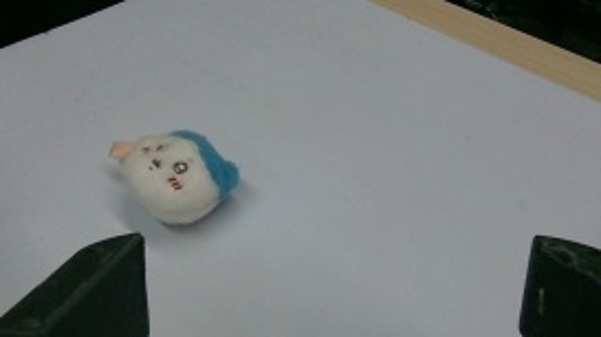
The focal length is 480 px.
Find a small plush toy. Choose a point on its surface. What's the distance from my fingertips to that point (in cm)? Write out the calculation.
Where the fingertips would meet: pixel (329, 256), depth ≈ 11.2 cm
Small plush toy: pixel (181, 179), depth ≈ 25.4 cm
Forward = object depth - fingertip depth = 25.4 - 11.2 = 14.2 cm
Right of the fingertips ≈ -6.7 cm
Down from the fingertips ≈ -3.2 cm
Distance = sqrt(forward^2 + right^2 + down^2) = sqrt(14.2^2 + (-6.7)^2 + (-3.2)^2) = 16.0 cm
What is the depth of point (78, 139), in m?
0.317
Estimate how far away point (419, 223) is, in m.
0.282
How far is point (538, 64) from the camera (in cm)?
41.7
